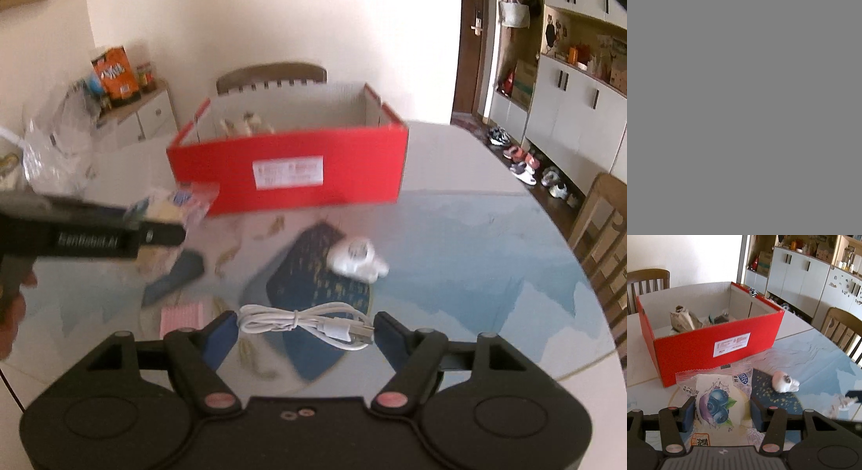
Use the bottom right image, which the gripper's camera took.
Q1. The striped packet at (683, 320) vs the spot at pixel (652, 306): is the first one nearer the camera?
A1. Yes

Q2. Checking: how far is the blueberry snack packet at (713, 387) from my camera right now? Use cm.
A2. 14 cm

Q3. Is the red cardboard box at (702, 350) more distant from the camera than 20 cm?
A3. Yes

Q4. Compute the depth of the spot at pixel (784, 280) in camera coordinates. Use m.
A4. 2.32 m

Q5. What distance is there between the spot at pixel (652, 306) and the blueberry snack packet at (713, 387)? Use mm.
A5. 330 mm

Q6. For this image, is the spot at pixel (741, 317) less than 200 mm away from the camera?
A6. No

